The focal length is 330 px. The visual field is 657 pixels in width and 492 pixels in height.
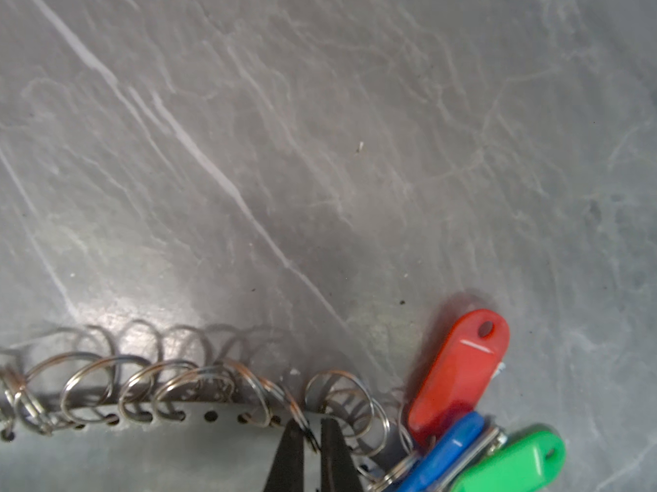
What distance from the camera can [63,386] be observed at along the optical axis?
0.095 meters

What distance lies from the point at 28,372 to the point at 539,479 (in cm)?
17.5

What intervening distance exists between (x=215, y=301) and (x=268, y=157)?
1.72 inches

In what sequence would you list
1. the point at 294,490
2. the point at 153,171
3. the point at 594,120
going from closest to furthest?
1. the point at 294,490
2. the point at 153,171
3. the point at 594,120

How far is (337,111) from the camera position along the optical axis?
9.6cm

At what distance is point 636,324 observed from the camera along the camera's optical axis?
0.416ft

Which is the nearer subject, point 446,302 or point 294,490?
point 294,490

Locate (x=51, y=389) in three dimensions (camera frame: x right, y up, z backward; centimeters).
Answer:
(-8.4, -4.1, -9.5)

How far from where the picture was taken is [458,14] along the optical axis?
0.098 m

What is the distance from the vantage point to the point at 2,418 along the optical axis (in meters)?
0.092

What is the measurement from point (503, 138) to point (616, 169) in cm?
4.2

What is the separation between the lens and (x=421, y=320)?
11.2 cm

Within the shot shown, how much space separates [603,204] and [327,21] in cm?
10.6

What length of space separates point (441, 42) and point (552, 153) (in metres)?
0.049

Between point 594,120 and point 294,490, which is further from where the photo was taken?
point 594,120

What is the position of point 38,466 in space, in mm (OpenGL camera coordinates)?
(-88, -63, -95)

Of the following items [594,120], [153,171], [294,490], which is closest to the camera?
[294,490]

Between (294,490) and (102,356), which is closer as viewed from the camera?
(294,490)

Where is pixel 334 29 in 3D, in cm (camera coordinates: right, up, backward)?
(0.1, 5.7, -9.2)

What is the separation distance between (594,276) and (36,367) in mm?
183

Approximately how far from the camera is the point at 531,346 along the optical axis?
0.121 metres

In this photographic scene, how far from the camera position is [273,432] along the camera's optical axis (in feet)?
0.352

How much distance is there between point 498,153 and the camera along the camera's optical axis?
107 mm
